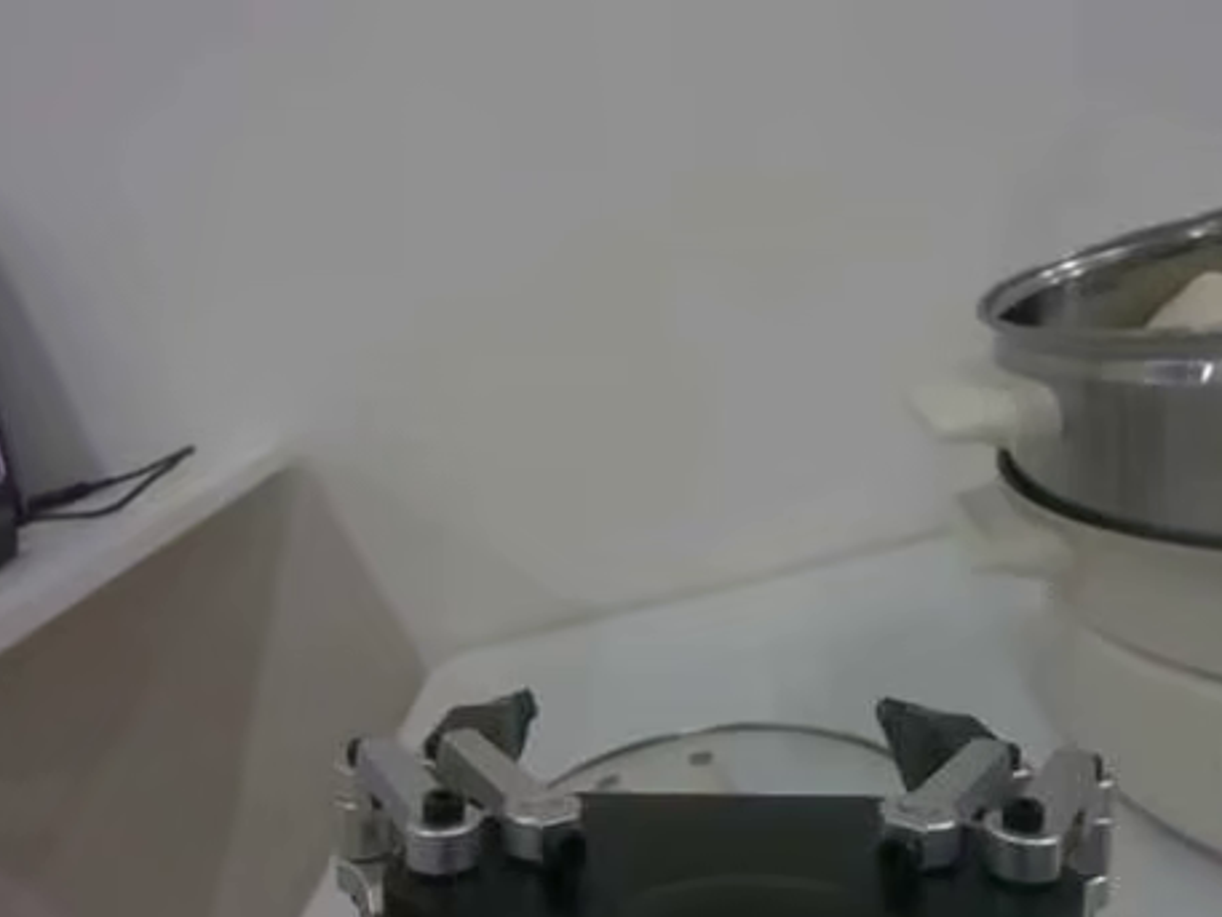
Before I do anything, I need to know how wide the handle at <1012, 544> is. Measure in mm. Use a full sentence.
Edge to edge, the handle at <1012, 544> spans 29mm.

